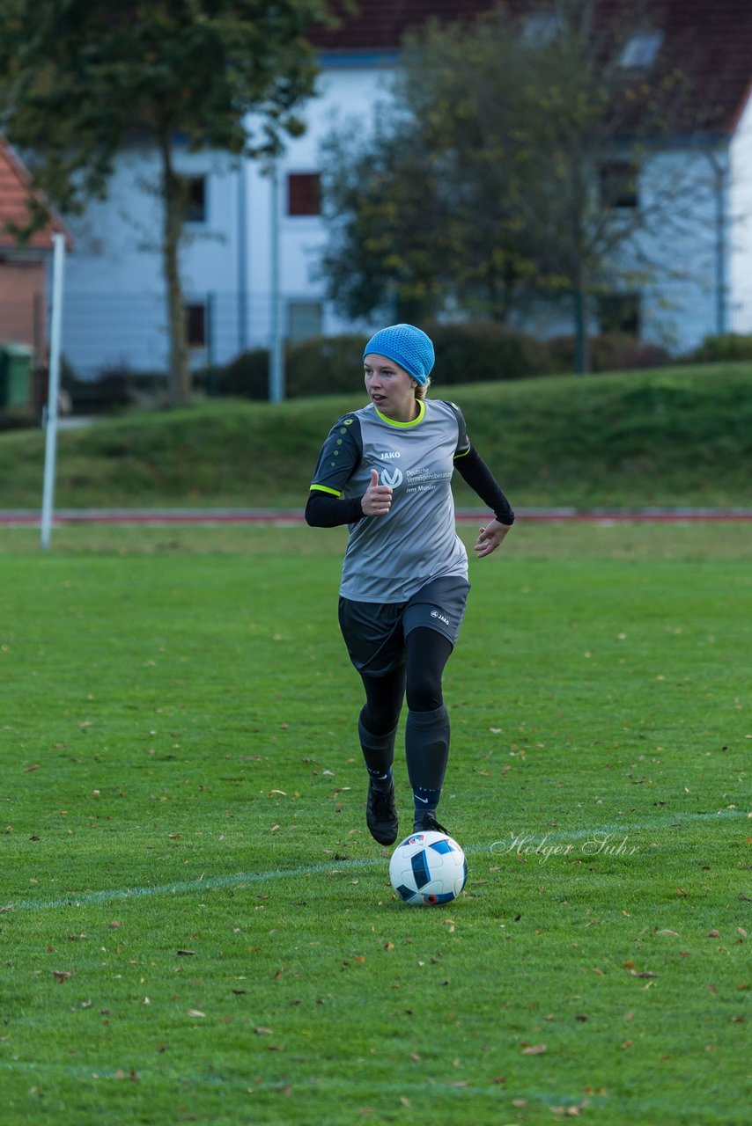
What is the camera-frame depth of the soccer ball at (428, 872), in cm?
1120.3
